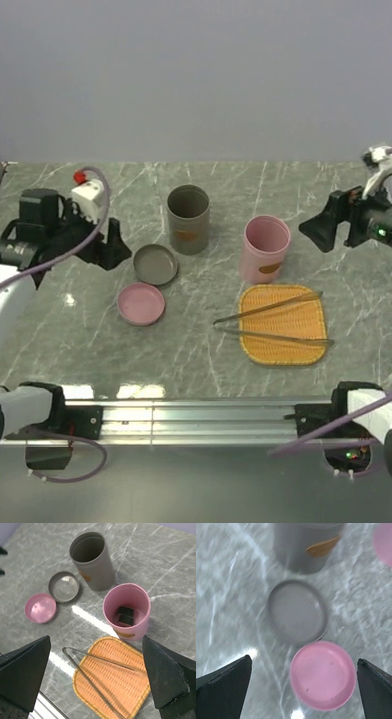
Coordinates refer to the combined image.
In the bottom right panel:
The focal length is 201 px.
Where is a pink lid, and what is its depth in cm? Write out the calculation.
Position in the image: (323, 675)
Opposite edges: (298, 651), (347, 700)
Size in the image = √((347 - 298)² + (700 - 651)²) = 69 px
True size ≈ 11.2 cm
Distance = focal length × true size / size in the image = 201 × 11.2 / 69 = 32.6 cm
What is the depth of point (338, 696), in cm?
33.7
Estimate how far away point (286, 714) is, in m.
0.334
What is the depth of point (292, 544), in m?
0.281
